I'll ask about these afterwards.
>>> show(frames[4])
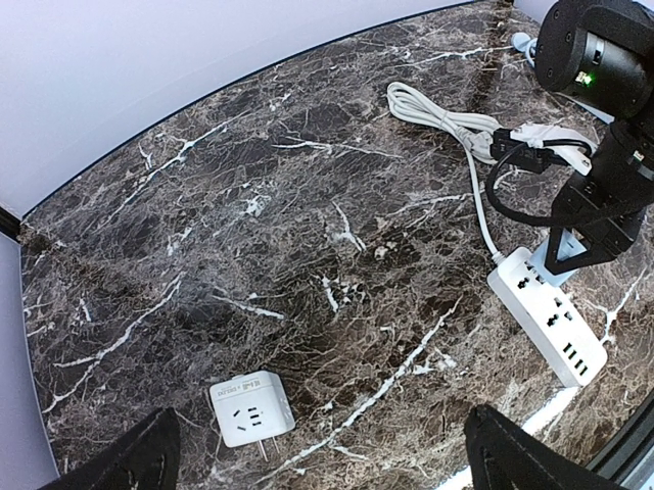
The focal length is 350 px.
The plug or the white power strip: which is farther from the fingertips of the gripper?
white power strip
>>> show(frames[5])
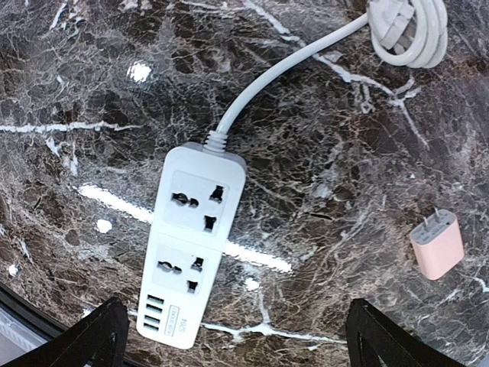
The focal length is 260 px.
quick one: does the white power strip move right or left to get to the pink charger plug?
right
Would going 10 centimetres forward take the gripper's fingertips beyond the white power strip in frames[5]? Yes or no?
Yes.
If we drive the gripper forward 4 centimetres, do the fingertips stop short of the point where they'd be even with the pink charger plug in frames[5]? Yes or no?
Yes.
